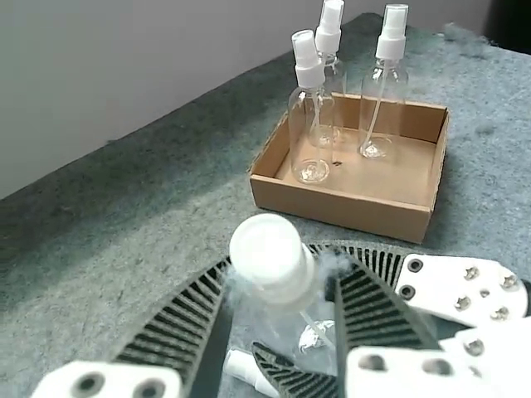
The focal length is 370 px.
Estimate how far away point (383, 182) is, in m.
0.368
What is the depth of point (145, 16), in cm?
42.2
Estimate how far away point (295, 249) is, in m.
0.105
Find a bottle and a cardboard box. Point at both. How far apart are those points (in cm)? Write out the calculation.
Bottle: at (384, 86), depth ~ 33.9 cm
Cardboard box: at (395, 190), depth ~ 35.9 cm
Gap in the image plane ~ 9.5 cm
Depth gap = 35.9 - 33.9 = 2.0 cm
Straight-line distance = sqrt(gap in the image plane**2 + depth gap**2) = sqrt(9.5**2 + 2.0**2) = 9.7 cm
